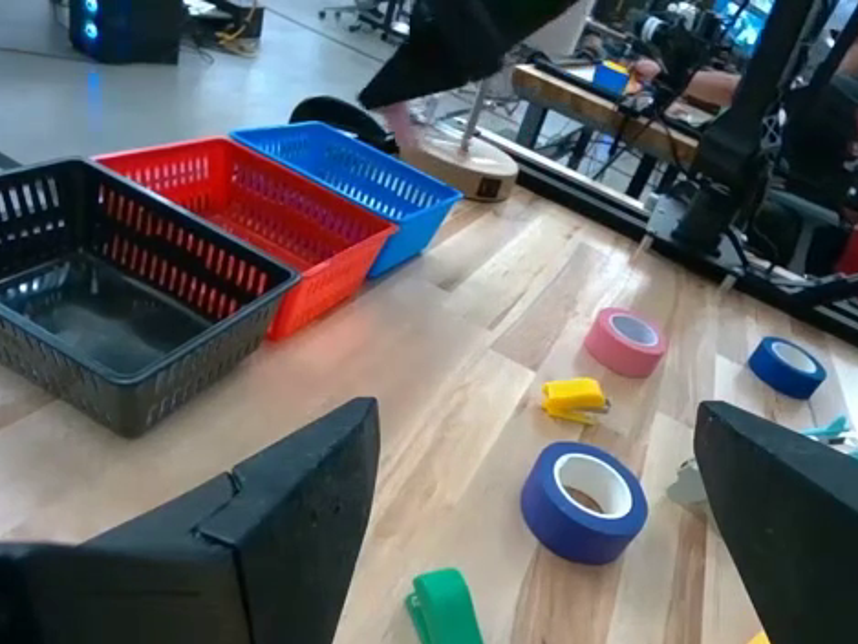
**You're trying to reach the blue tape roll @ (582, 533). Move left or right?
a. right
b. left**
a.

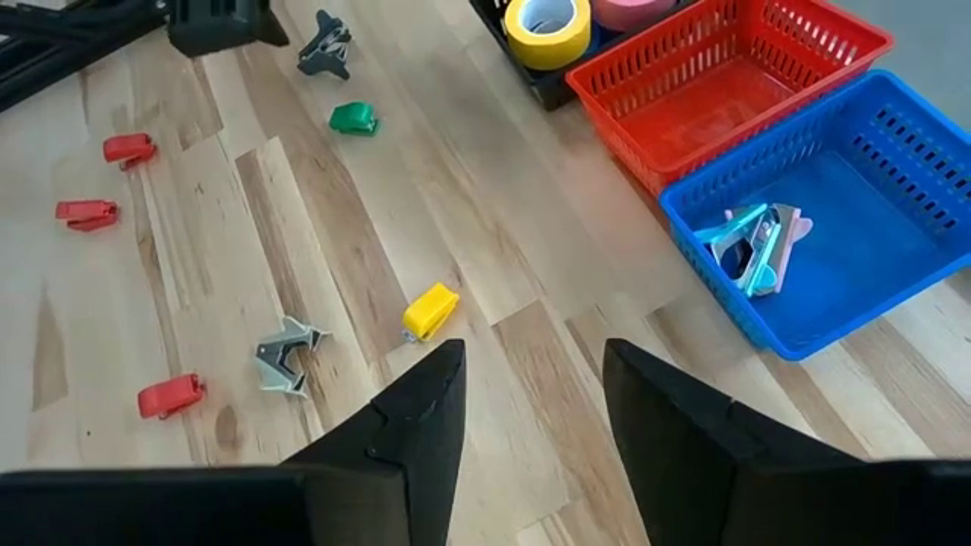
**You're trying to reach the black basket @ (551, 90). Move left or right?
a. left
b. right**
b.

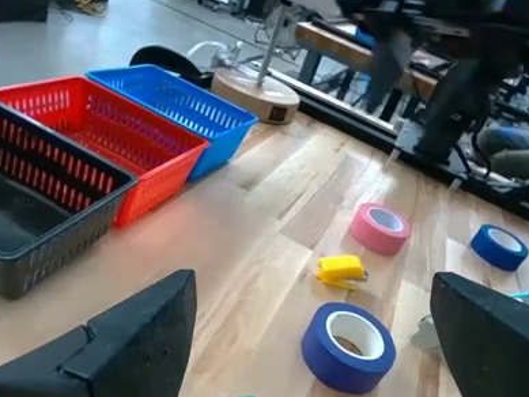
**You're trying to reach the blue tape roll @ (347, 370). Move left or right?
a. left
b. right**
b.

